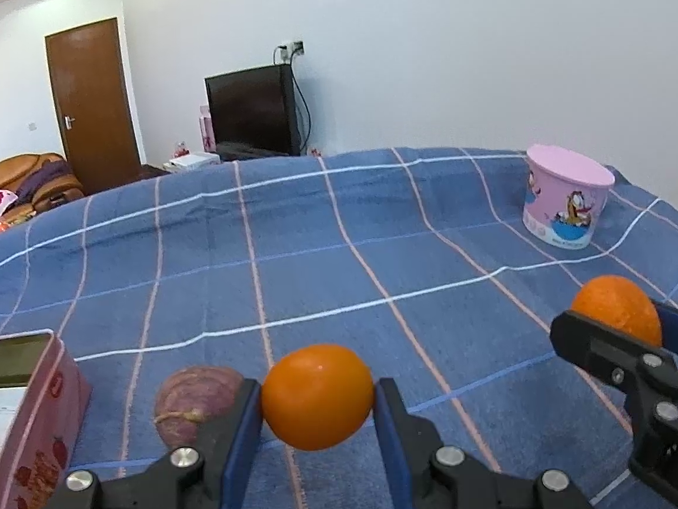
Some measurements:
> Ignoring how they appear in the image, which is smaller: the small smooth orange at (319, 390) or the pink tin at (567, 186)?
The small smooth orange
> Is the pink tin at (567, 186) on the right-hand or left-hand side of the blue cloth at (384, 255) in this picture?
Right
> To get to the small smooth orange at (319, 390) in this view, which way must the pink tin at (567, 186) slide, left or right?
Left
